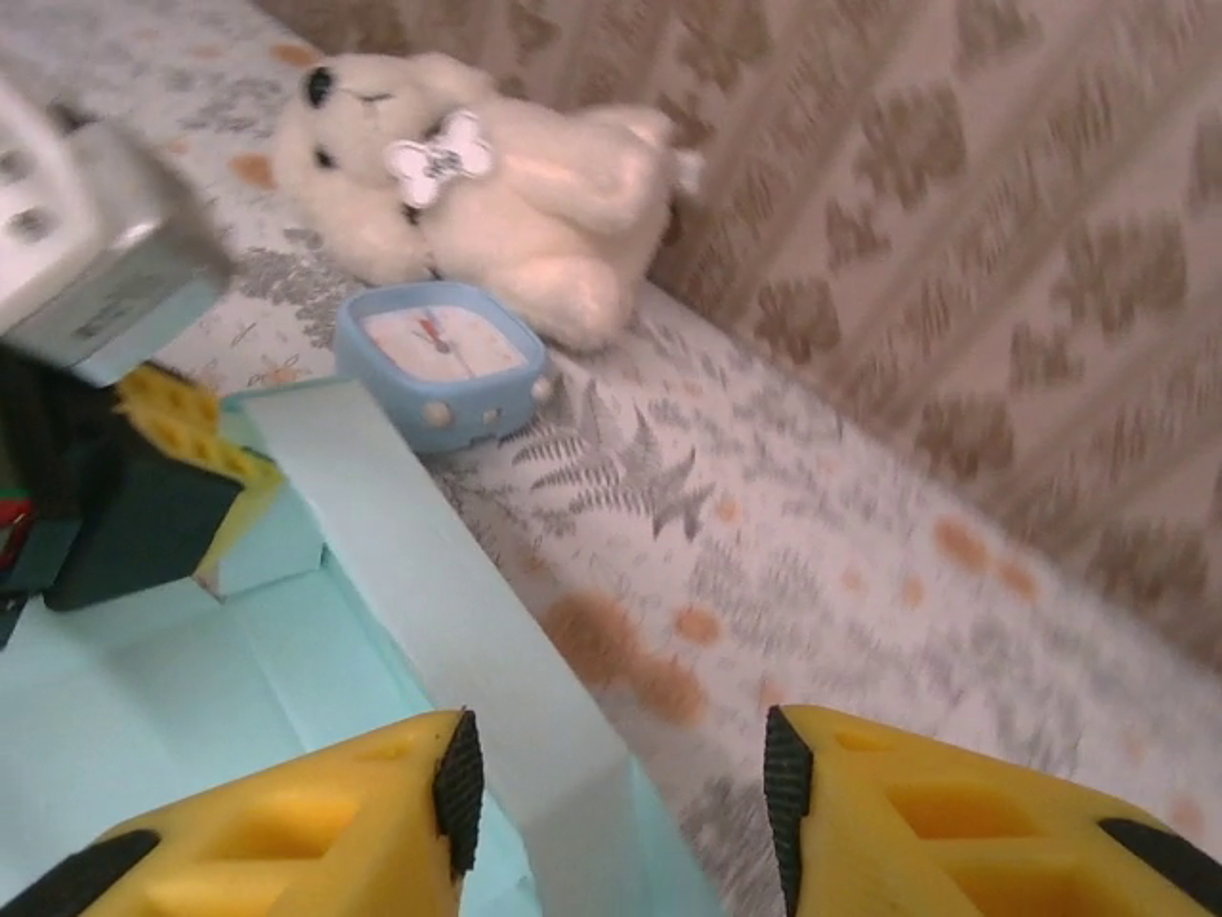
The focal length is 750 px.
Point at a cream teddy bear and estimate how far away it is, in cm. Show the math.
Position in the image: (422, 172)
Endpoints: (280, 121), (656, 243)
Size in pixels = √((656 − 280)² + (243 − 121)²) = 395 px
Actual size ≈ 22.0 cm
Depth = focal length × actual size / size in pixels = 750 × 22.0 / 395 = 41.8 cm
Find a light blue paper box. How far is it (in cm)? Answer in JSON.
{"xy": [146, 698], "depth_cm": 24.7}
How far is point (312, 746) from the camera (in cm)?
25.4
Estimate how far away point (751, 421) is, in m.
0.477
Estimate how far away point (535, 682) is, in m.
0.190
